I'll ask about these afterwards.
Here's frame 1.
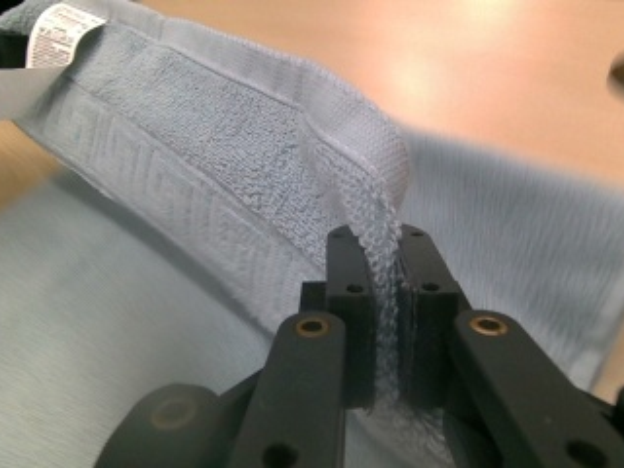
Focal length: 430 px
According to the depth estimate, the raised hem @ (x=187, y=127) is 185 millimetres from the camera.
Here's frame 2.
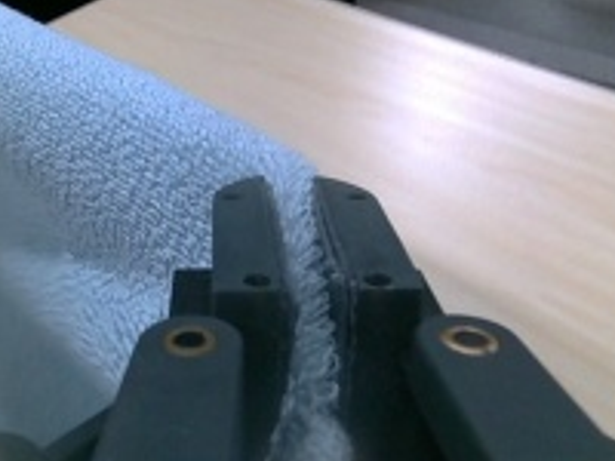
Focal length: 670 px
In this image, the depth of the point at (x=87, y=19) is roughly 613 millimetres.
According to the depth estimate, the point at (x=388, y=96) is 473 millimetres from the camera.
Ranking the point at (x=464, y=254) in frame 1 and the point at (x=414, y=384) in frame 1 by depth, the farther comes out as the point at (x=464, y=254) in frame 1.
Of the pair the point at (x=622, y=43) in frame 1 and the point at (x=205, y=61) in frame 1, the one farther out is the point at (x=622, y=43) in frame 1.
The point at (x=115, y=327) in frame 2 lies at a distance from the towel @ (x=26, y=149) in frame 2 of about 54 millimetres.
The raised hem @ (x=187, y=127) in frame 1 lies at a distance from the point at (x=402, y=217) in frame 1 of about 108 millimetres.
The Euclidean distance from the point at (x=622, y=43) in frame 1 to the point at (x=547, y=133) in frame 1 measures 89 millimetres.
